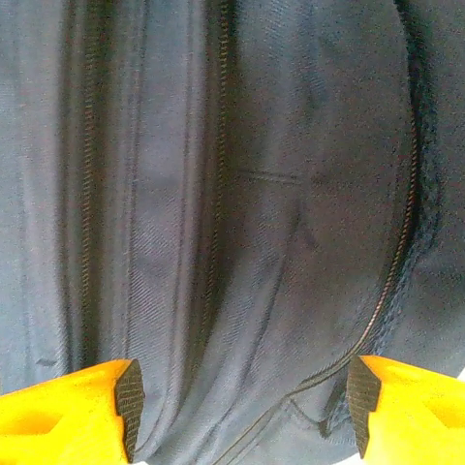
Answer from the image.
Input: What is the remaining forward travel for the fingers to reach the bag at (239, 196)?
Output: about 4.2 cm
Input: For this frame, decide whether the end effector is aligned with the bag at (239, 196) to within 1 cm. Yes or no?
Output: no
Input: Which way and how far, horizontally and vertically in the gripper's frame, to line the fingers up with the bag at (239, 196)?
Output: left by 0.1 cm, up by 3.1 cm
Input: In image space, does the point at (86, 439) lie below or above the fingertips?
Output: below
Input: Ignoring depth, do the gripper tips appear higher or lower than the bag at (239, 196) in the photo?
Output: lower
